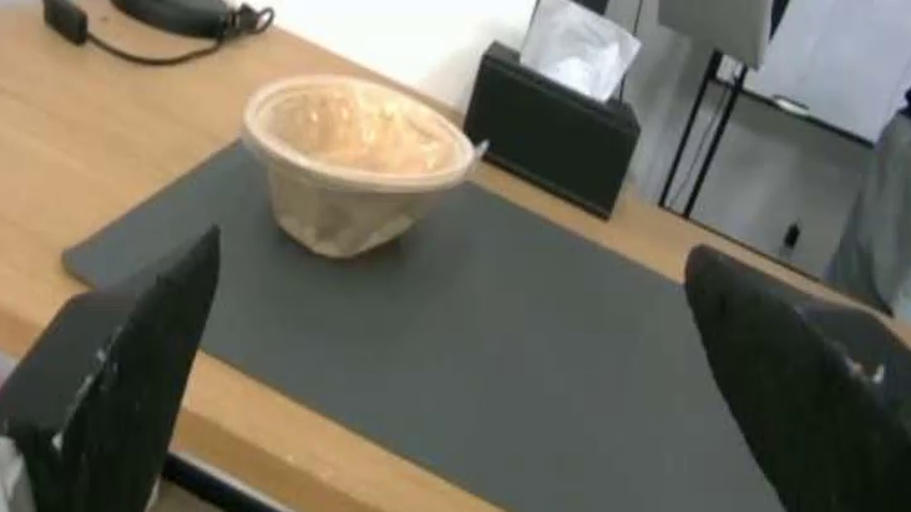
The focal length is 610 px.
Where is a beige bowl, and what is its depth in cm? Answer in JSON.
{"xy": [337, 122], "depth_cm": 51.5}
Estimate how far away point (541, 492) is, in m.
0.339
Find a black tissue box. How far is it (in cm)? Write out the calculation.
Location: (565, 141)
Edges: (472, 92), (627, 167)
Span in the image = √((627 − 472)² + (167 − 92)²) = 172 px
Real span ≈ 19.5 cm
Depth = focal length × real span ÷ span in the image = 610 × 19.5 ÷ 172 = 69.2 cm
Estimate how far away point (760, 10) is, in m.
1.644
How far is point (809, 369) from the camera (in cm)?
9.1
